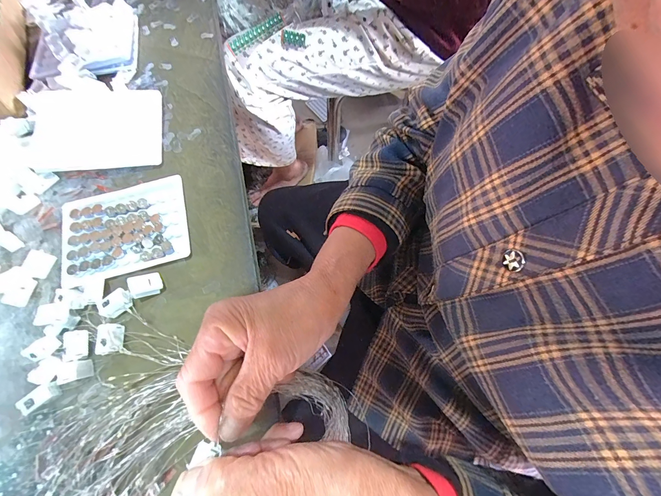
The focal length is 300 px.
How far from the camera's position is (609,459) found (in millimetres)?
144

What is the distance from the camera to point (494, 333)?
0.649 ft

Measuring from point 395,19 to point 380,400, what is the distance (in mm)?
632

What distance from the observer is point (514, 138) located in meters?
0.176

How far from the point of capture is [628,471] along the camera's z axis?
0.138 metres

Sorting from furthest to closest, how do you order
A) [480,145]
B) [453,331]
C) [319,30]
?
[319,30] > [453,331] > [480,145]

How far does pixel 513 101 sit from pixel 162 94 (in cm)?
39.2

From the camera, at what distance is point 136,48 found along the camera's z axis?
416mm

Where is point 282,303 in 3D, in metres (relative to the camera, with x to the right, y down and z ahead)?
(-0.032, 0.038, 0.200)

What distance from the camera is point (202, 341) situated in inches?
7.38

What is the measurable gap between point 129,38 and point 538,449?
0.620m

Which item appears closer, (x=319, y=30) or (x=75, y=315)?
(x=75, y=315)

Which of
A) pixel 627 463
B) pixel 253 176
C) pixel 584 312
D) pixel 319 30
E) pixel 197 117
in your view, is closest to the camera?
pixel 627 463

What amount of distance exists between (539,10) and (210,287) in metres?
0.322

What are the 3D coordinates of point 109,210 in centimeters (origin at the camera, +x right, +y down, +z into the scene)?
(-23.9, -4.0, 32.0)

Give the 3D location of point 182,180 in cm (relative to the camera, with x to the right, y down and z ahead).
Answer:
(-16.6, -7.6, 33.3)

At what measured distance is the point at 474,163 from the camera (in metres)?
0.202

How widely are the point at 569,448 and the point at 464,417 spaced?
168 millimetres

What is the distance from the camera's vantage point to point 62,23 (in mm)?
398

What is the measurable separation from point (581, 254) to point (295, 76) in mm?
581

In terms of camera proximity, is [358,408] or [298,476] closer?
[298,476]

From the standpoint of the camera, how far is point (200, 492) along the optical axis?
16.2cm
